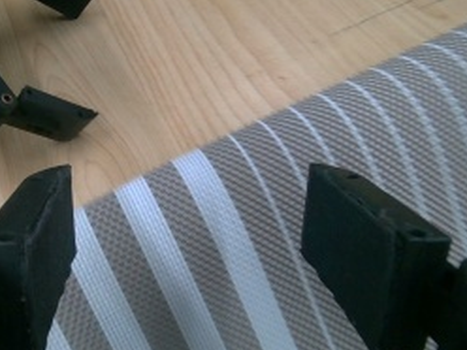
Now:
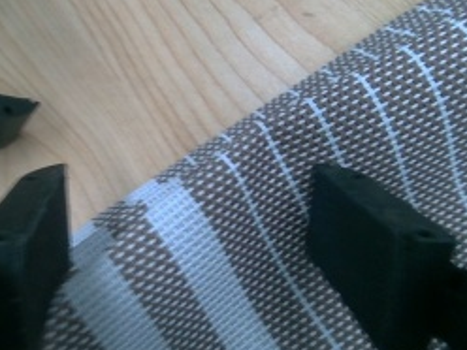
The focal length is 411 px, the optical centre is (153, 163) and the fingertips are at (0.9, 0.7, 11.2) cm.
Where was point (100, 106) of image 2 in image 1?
[138, 120]
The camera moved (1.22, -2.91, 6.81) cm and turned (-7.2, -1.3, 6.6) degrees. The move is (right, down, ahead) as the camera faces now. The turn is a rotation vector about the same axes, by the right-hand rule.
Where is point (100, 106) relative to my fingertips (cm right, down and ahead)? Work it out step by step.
Same point in image 1: (138, 120)
Lens distortion: small
With the camera's turn undone = (138, 120) rotated by (7.2, 1.3, -6.6) degrees = (139, 69)
Parallax in x = 139 - 100 = 39 px
Pixels from centre = 139 - 153 = -14 px
Depth = (focal length * move right - pixels from centre * move ahead) / parallax = (411 * 1.22 - (-14) * 6.81) / 39 = (501.42 - (-95.34)) / 39 = 596.76 / 39 = 15.3 cm
Right of the camera = (x - centre x) * depth / focal length = (100 - 153) * 15.3 / 411 = -2.0 cm
Down from the camera = (y - centre y) * depth / focal length = (106 - 163) * 15.3 / 411 = -2.1 cm
From the fingertips = (right, down, depth) - fingertips = (-2.0, -2.1, 15.3) - (0.9, 0.7, 11.2) = (-2.9, -2.8, 4.1) cm
If I closed now, would that point be between the fingertips? no
